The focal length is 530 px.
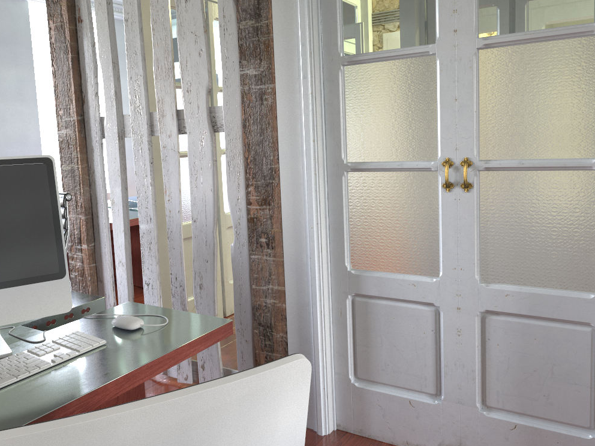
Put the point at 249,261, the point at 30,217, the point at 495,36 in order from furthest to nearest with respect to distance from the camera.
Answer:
the point at 249,261 > the point at 495,36 > the point at 30,217

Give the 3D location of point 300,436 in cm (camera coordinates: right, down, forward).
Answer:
(0, 33, 83)

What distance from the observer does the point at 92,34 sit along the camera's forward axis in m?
2.72

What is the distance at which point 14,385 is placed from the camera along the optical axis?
3.77 feet

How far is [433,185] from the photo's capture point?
6.33 feet

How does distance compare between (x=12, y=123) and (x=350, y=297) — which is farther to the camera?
(x=12, y=123)

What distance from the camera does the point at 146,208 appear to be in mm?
2699

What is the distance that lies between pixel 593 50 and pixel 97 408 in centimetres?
184

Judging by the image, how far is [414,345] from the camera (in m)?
2.07

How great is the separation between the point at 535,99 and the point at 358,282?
93cm

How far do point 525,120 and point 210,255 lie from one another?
148 cm

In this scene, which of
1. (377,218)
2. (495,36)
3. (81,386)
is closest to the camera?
(81,386)

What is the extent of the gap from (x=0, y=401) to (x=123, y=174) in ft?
5.96

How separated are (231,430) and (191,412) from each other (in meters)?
0.08

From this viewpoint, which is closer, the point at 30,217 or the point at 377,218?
the point at 30,217

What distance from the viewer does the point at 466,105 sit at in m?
1.81

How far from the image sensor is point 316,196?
210 cm

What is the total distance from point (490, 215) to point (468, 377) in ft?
1.97

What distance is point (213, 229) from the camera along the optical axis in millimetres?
2489

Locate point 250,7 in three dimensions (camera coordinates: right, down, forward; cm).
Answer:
(-19, -89, 214)

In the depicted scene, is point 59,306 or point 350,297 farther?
point 350,297

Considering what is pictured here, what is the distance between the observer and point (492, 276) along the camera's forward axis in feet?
6.15

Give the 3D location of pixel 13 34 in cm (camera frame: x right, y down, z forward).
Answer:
(-288, -191, 527)
